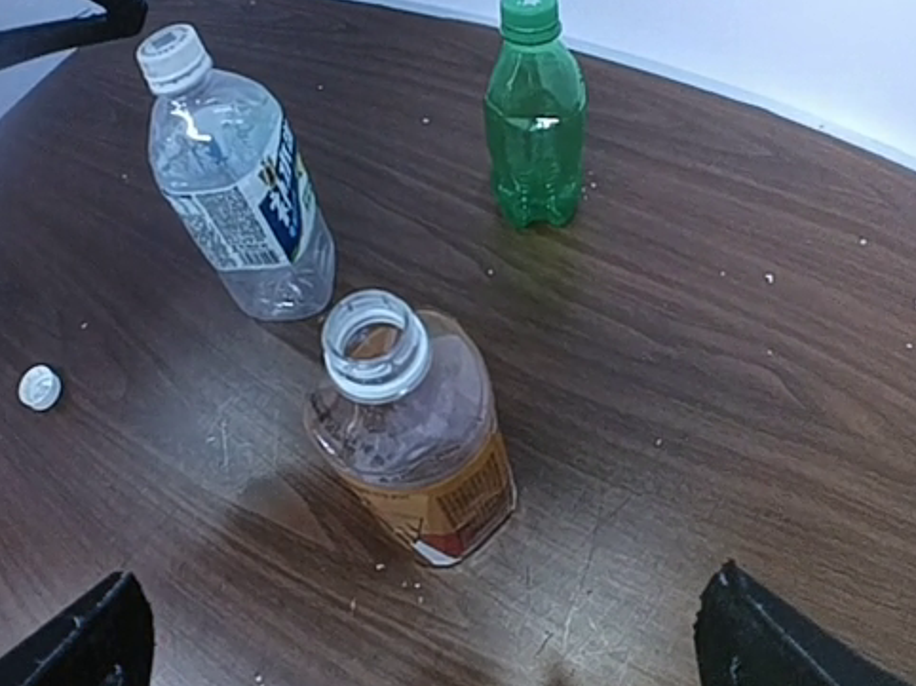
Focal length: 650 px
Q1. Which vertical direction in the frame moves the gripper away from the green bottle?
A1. down

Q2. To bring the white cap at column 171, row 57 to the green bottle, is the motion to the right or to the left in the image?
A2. right

